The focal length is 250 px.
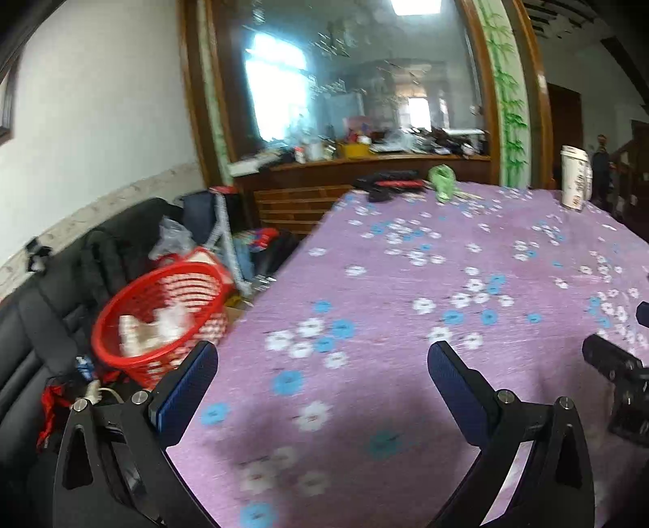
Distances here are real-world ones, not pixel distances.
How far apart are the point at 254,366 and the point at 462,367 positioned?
18.2 centimetres

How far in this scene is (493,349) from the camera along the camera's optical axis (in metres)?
0.179

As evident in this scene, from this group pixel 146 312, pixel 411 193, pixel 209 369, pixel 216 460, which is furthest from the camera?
pixel 411 193

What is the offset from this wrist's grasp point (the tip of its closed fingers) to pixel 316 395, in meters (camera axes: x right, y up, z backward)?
(-0.005, -0.063, -0.048)

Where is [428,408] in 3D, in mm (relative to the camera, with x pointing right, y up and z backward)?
(77, -101, -150)

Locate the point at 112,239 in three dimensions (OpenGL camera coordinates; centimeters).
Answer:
(-70.7, 10.2, -61.2)

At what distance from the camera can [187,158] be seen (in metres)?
1.366

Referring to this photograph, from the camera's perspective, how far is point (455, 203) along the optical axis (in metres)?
0.533

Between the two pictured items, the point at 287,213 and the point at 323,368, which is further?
the point at 287,213

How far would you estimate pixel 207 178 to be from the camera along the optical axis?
1291 mm

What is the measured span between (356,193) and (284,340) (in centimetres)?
52.9

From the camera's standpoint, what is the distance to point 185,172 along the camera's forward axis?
4.544 ft

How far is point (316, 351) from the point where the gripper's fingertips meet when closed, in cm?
9.8

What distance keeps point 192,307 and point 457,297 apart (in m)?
0.377

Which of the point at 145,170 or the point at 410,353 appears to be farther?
the point at 145,170

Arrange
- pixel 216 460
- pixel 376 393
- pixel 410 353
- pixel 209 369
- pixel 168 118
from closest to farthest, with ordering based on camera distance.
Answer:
pixel 209 369 → pixel 216 460 → pixel 376 393 → pixel 410 353 → pixel 168 118

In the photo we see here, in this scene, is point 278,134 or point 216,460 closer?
point 216,460

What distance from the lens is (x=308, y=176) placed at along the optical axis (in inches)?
40.06

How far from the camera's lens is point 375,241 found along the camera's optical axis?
40.4cm

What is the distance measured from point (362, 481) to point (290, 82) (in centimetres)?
140.6

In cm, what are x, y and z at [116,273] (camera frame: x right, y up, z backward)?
(-66.7, -1.0, -60.1)

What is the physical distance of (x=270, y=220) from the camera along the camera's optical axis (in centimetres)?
124.2

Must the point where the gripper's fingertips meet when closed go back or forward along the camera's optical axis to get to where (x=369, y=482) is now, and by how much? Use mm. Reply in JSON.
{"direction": "back", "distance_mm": 21}

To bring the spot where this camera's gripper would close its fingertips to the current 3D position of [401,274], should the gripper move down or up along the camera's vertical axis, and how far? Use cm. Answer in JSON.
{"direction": "up", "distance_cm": 2.9}

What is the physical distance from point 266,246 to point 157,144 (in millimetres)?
1038

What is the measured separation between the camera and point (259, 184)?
1158 mm

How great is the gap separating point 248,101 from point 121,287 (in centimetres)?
115.6
